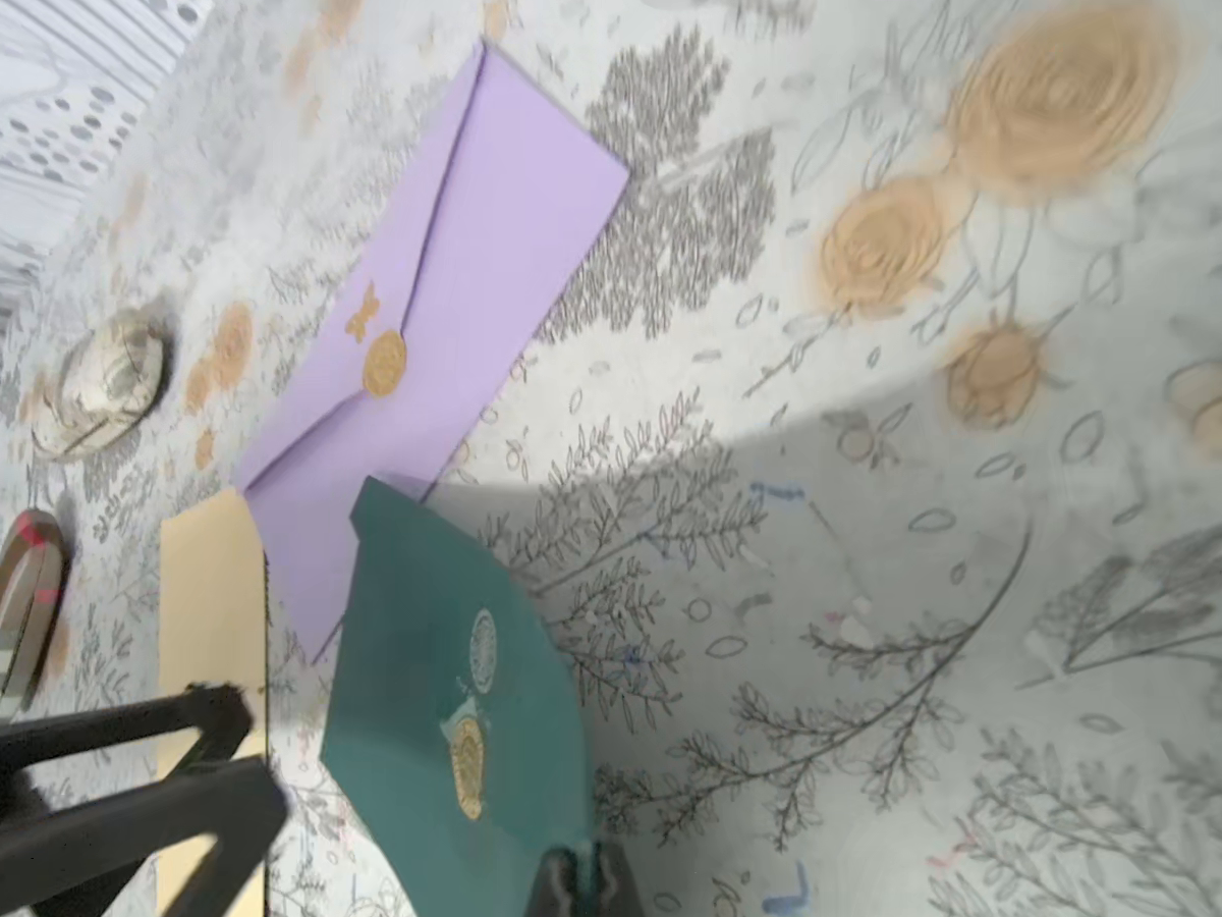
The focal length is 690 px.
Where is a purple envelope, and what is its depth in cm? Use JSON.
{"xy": [505, 193], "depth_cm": 24.3}
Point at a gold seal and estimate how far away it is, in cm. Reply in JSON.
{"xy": [464, 749], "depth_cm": 20.3}
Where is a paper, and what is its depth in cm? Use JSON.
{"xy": [214, 561], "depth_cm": 35.0}
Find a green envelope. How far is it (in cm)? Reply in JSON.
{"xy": [451, 681], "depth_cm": 21.4}
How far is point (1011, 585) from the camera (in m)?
0.14
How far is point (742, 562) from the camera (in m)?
0.17
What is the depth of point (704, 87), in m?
0.20
